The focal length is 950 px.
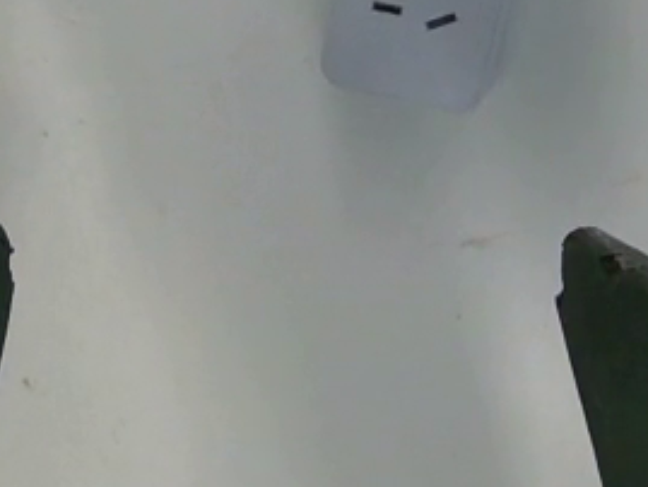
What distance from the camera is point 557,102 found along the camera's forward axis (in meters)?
0.257

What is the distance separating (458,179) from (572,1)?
0.190 ft

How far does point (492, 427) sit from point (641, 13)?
0.126 metres

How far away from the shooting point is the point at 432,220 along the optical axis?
0.901ft

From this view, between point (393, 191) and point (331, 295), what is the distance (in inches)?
1.49

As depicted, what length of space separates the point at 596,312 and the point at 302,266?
0.530 feet

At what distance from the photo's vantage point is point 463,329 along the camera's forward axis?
280 millimetres

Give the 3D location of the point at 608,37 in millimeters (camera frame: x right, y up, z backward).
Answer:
(76, 55, -249)

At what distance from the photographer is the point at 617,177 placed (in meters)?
0.258

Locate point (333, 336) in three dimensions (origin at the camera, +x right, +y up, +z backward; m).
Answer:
(0.003, -0.027, -0.292)

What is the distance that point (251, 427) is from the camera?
12.12 inches

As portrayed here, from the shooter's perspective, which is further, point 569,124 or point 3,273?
point 569,124

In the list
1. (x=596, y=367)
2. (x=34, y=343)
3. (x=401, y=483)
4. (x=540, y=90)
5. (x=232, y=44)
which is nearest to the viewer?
(x=596, y=367)

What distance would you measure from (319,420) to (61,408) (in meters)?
0.092

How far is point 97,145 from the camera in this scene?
11.75 inches

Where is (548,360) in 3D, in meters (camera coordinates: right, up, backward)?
(0.064, -0.033, -0.276)

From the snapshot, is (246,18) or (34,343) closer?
(246,18)

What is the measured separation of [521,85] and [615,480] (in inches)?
5.89

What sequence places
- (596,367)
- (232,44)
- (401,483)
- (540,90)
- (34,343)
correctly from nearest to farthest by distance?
1. (596,367)
2. (540,90)
3. (232,44)
4. (401,483)
5. (34,343)

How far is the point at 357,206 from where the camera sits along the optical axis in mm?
280

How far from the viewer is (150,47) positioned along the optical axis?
285 mm

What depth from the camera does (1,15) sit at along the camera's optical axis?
29.6 cm

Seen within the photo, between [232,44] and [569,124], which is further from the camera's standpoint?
[232,44]
